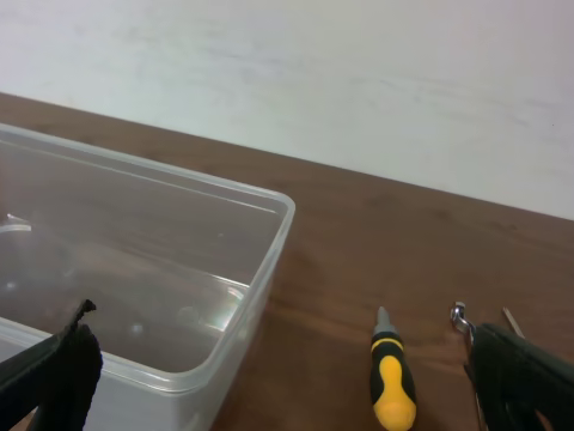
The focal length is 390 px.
If the container at (x=52, y=220) were slid straight up to the top edge of the photo, would it still be in the left half?
Answer:
Yes
For a narrow frame that holds only half the photo, left or right, which half should go in so the part of the container at (x=52, y=220) is included?
Answer:
Left
